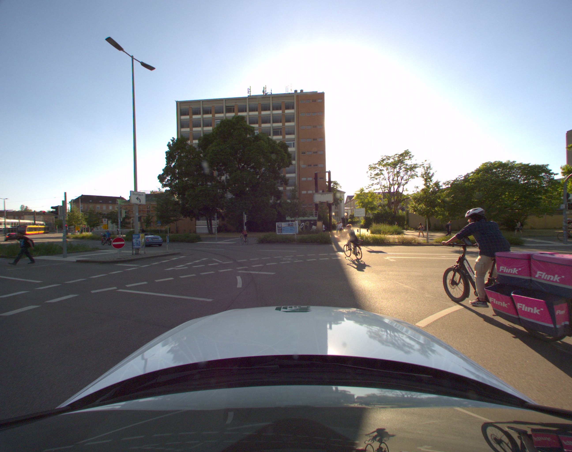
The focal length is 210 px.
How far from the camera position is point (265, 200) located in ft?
111

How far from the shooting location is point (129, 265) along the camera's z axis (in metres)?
10.1

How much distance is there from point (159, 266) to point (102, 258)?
5.21 meters

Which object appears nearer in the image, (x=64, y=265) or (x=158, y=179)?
(x=64, y=265)

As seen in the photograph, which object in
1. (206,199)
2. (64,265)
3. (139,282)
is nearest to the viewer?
(139,282)

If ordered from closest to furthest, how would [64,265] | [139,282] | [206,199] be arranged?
[139,282], [64,265], [206,199]

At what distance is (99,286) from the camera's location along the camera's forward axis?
6.04 m

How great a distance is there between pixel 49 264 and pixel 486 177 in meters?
34.3

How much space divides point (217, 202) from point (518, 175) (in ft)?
113

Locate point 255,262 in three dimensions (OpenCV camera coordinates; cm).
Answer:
(-159, 175, 996)

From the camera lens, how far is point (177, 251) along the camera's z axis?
1649 centimetres

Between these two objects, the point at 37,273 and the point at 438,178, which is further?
the point at 438,178

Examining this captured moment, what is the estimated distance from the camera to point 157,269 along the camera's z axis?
8.72 metres

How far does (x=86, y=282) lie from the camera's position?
6623 millimetres

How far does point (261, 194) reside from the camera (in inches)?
1352

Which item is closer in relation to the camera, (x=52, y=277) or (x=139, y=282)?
(x=139, y=282)

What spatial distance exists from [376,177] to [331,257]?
4501 centimetres

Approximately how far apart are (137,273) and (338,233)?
2646cm

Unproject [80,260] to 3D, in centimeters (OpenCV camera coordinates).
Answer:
(-1115, 185, 1138)

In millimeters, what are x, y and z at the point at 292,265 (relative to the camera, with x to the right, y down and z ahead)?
(114, 1693, 8946)

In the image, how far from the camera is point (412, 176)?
4664cm

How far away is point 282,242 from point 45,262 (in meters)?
16.5

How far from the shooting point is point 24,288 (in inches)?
237
